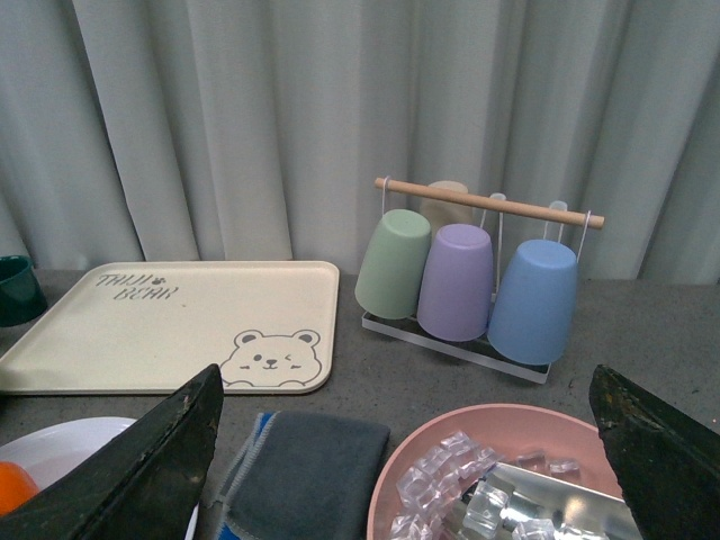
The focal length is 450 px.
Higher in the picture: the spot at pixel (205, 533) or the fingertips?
The fingertips are higher in the picture.

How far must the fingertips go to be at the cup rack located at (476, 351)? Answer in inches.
Looks like 17.0 inches.

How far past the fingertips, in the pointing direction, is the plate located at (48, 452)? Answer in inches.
Around 7.6 inches to go.

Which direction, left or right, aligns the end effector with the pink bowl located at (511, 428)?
That's right.

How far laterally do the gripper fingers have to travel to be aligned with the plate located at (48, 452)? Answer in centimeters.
My estimate is 29.3 centimeters left.

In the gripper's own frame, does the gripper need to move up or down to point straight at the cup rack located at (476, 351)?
It's down in the gripper's frame.

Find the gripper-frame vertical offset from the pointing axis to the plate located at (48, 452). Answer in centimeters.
You'd move 27.3 centimeters down.

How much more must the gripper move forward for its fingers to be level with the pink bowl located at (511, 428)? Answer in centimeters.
Estimated 15.7 centimeters.

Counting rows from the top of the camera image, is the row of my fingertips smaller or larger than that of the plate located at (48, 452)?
The row number is smaller for the fingertips.

